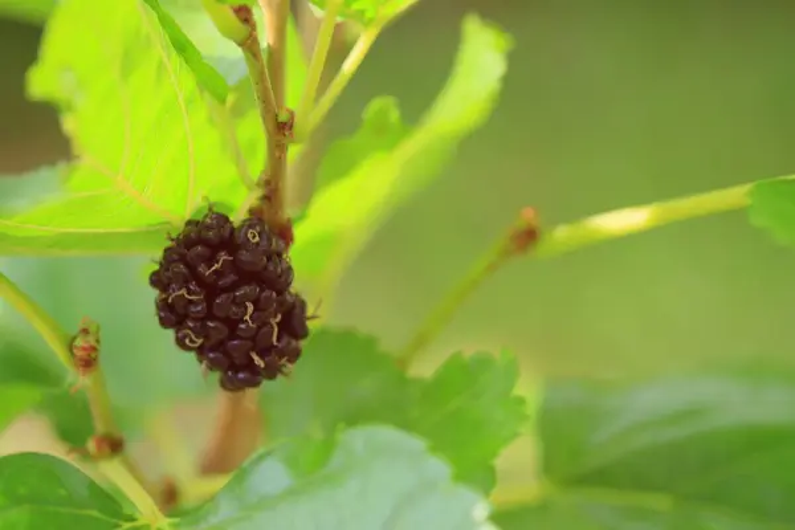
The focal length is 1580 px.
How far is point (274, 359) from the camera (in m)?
0.199
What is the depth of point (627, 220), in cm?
22.6
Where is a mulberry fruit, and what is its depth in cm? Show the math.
Pixel: (231, 300)
Endpoints: (191, 220), (272, 378)
Size in pixels = sqrt((272 - 191)**2 + (378 - 220)**2) = 178 px
Real size ~ 2.2 cm
Distance from the camera = focal length * real size / size in pixels = 1580 * 2.2 / 178 = 19.5 cm
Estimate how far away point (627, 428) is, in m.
0.274
